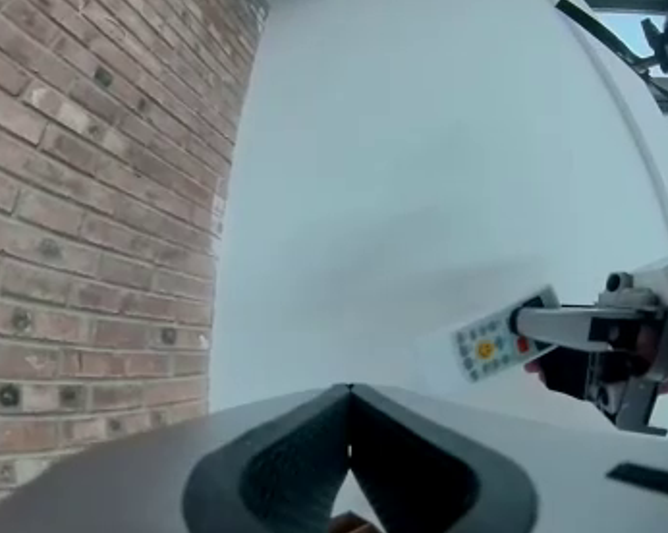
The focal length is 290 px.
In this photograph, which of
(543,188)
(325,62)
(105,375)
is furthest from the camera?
(325,62)

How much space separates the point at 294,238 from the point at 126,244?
36.0 cm

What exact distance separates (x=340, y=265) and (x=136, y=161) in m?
0.491

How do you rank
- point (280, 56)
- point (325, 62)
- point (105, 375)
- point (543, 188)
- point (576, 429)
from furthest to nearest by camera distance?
point (280, 56) → point (325, 62) → point (543, 188) → point (105, 375) → point (576, 429)

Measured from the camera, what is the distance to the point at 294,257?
66.8 centimetres

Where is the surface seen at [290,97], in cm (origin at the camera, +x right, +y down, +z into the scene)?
(-13.7, -51.9, 80.9)

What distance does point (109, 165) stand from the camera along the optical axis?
1.526ft

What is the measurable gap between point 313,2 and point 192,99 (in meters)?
0.751

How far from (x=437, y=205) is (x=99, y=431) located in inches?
30.63

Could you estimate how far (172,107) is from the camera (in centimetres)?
60.6

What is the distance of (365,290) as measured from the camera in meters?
0.589

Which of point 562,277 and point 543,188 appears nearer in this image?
point 562,277

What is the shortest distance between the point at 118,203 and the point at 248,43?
32.22 inches

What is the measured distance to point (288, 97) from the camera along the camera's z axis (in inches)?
32.00

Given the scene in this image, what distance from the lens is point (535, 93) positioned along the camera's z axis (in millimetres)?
537

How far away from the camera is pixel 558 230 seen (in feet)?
1.545

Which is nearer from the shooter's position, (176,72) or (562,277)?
(562,277)

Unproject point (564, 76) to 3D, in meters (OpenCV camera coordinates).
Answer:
(0.571, -0.462, 0.516)

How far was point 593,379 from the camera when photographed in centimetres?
20.4

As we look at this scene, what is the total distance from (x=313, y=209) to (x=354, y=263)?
0.172 m

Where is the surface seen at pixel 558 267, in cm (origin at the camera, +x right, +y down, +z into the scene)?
(41.5, 0.8, 45.9)

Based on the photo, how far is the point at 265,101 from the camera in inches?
33.38

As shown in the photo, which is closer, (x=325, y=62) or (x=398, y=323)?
(x=398, y=323)
